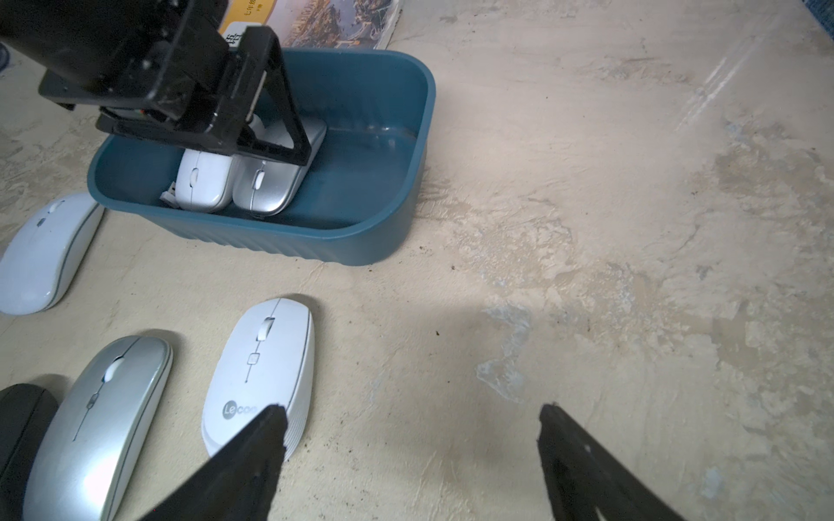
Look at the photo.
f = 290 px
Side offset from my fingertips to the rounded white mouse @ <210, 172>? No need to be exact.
Just about 18 cm to the left.
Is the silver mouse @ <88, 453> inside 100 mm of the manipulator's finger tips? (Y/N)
N
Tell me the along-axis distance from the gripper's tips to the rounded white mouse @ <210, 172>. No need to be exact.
Something like 20 cm.
